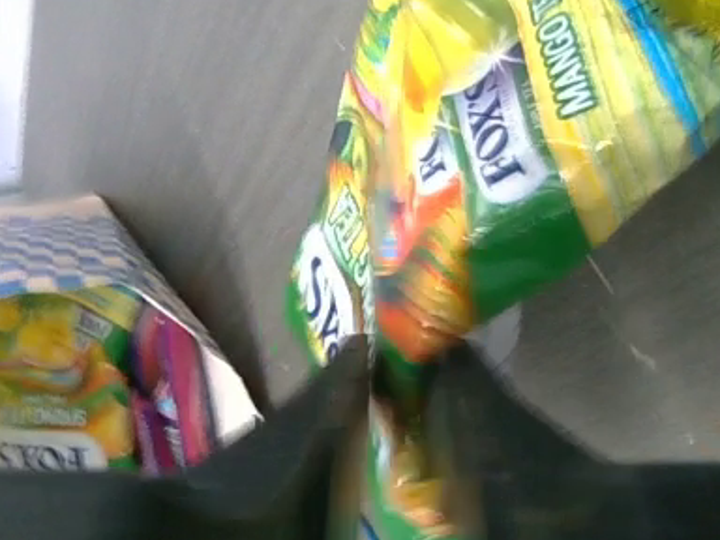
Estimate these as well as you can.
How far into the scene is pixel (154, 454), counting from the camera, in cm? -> 44.8 cm
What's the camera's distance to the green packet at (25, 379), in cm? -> 49.4 cm
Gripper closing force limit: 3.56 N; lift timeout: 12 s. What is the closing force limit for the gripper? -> The gripper's closing force limit is 3.56 N.
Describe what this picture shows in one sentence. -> Dark gripper fingers are at a crumpled, colourful Fox's packet above a grey surface, with a checkered paper container holding more packaging on the left.
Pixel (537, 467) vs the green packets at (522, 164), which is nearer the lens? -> pixel (537, 467)
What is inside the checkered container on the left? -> A green and yellow Fox's packet is in the checkered container, next to something purple and pink.
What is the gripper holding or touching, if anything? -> A green and yellow Fox's packet
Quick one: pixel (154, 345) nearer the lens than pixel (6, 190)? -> yes
